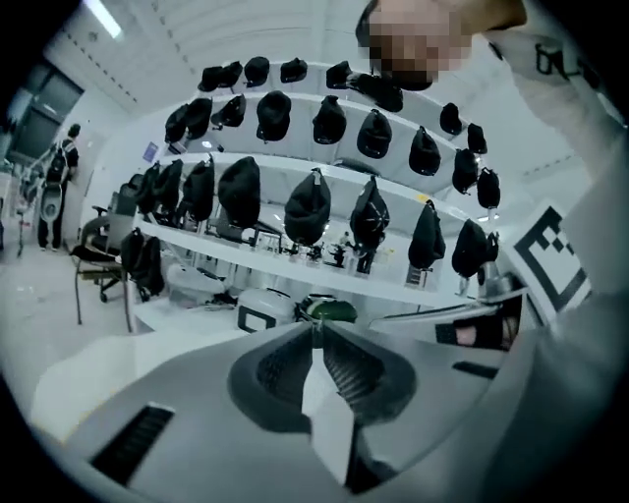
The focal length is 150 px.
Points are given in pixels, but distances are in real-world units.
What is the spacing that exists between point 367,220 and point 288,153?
97.4cm

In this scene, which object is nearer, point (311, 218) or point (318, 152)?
point (311, 218)

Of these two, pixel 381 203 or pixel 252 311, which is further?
pixel 252 311

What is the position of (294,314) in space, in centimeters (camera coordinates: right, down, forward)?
(-12.3, 38.4, 82.4)

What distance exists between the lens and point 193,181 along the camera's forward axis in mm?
422

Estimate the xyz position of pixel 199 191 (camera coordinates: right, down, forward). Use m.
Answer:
(-0.422, -0.213, 0.437)

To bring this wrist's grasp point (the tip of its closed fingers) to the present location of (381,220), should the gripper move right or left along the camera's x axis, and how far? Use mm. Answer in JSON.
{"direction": "right", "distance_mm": 201}

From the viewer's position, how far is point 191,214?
477 millimetres

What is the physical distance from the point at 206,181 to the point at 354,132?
77.5cm

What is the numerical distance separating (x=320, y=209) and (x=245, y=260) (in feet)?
1.01

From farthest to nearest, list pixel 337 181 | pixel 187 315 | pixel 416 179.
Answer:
pixel 416 179 > pixel 187 315 > pixel 337 181

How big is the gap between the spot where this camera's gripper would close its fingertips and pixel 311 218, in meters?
0.34

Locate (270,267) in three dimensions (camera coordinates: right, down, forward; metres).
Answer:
(-0.149, 0.061, 0.482)

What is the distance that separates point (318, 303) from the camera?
799 millimetres

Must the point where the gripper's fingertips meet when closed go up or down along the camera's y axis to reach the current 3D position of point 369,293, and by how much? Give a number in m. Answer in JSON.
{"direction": "down", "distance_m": 0.097}

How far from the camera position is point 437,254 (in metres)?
0.42

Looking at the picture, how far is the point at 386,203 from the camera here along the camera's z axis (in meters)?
0.62

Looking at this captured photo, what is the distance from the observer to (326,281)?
481 mm

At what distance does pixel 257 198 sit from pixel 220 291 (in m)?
0.81

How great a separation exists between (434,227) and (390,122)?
1.834 feet

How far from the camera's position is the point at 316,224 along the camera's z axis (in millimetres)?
430

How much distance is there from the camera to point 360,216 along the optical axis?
1.467 ft

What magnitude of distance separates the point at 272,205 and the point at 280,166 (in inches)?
24.32

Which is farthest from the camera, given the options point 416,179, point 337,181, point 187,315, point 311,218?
point 416,179

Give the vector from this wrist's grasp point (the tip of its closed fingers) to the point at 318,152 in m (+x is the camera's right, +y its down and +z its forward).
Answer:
(0.018, -0.760, 0.857)

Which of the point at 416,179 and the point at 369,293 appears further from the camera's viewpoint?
the point at 416,179

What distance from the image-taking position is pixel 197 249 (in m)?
0.48
